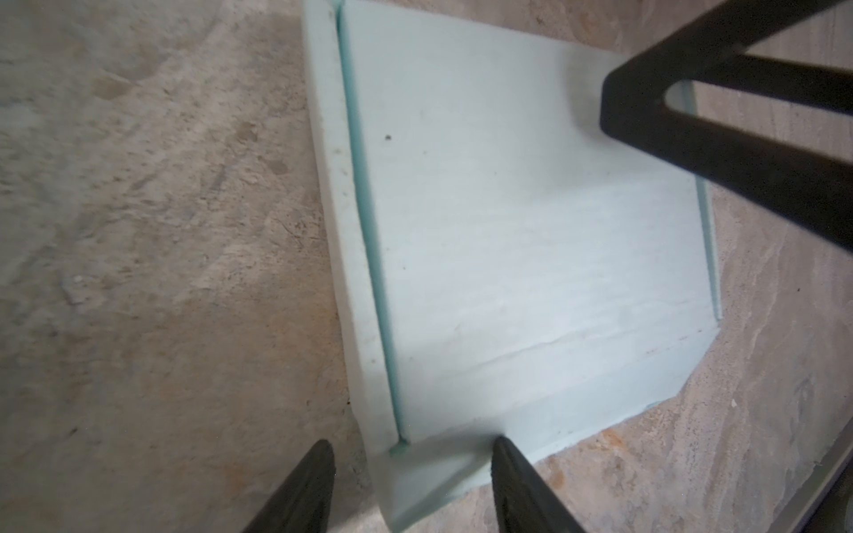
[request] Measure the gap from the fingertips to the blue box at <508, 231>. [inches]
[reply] 2.8
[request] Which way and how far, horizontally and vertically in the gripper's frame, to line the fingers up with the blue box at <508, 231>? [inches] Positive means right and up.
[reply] 1.1, 2.4
